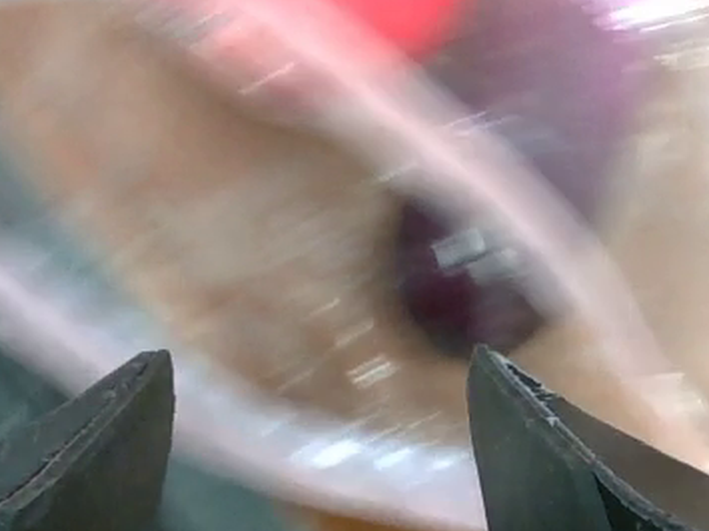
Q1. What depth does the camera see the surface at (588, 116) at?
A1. 8.2 inches.

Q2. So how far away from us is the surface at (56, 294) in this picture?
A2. 8.4 inches.

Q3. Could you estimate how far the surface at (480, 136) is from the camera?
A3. 8.2 inches.

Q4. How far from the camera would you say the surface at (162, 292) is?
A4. 8.3 inches.

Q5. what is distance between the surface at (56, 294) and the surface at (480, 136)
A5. 4.8 inches.

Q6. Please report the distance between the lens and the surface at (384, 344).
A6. 8.2 inches.

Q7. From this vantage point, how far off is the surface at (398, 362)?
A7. 8.2 inches.

